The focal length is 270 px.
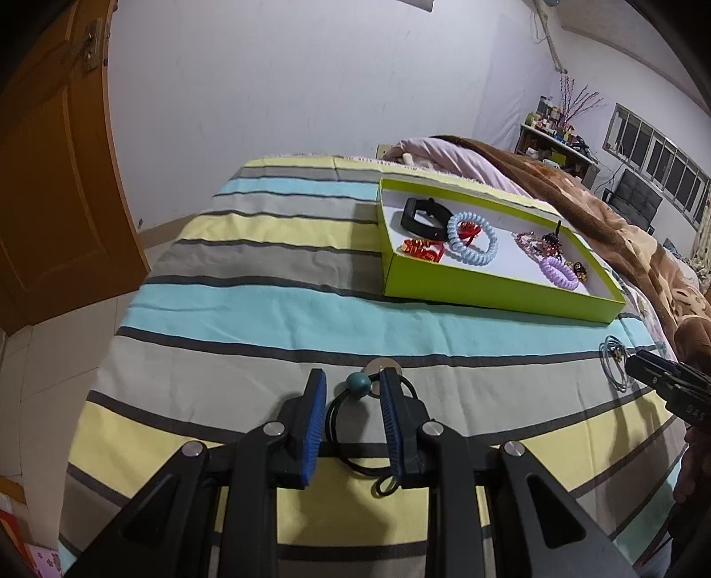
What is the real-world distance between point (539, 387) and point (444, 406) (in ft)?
0.255

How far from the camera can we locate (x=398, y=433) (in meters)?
0.078

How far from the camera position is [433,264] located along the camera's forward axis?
16.3 cm

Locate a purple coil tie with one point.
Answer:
(559, 273)

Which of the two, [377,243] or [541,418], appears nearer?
[541,418]

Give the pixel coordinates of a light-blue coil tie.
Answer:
[472,231]

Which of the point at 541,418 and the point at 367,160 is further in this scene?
the point at 367,160

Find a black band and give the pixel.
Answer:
(422,218)

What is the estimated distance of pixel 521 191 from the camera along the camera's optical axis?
51.3 cm

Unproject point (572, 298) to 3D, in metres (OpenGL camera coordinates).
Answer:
(0.186, 0.006, -0.175)

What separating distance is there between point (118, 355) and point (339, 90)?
1.299 m

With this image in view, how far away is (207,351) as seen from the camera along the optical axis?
0.456 feet

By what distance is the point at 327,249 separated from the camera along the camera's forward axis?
0.702ft

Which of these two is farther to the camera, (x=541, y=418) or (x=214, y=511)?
(x=541, y=418)

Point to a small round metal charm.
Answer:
(382, 367)

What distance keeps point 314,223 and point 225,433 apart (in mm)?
190

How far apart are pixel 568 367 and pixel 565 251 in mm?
215

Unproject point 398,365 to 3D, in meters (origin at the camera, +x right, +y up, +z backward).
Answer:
(0.026, -0.033, -0.148)

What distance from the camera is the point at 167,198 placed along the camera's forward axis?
0.922 metres

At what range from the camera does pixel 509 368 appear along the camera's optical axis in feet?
0.509

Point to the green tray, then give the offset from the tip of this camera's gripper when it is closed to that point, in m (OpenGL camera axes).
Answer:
[489, 291], offset (0.097, 0.045, -0.045)

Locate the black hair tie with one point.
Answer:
[351, 449]

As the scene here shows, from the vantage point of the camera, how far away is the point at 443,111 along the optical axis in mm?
1256
